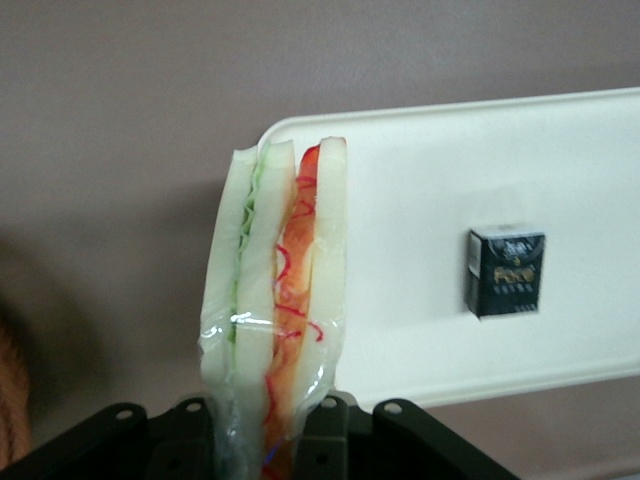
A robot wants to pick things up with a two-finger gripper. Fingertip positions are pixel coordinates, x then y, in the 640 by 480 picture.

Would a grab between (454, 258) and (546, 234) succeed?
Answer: Yes

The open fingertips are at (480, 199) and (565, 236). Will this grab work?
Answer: No

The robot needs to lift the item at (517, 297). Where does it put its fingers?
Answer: [[450, 279], [545, 271]]

